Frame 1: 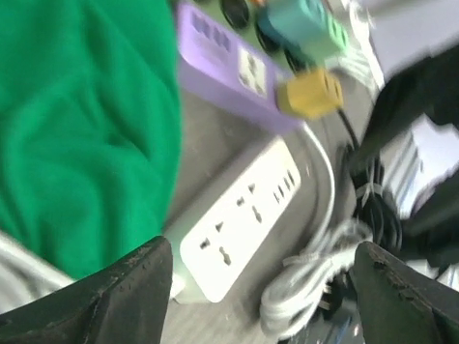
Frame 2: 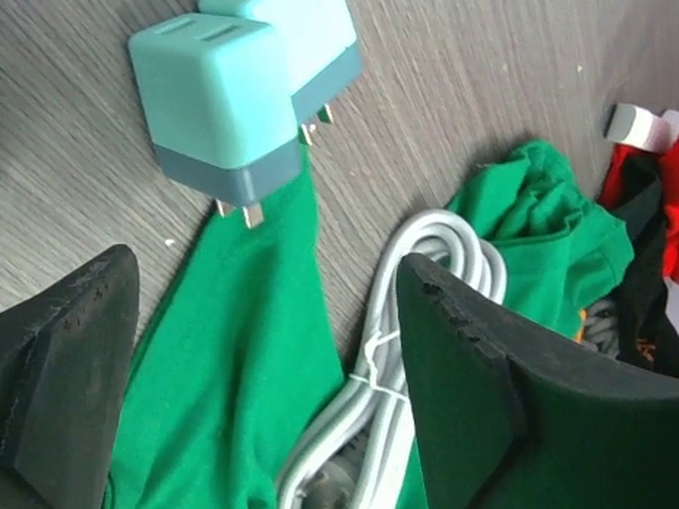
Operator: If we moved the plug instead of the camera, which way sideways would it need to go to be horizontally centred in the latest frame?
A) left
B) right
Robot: B)
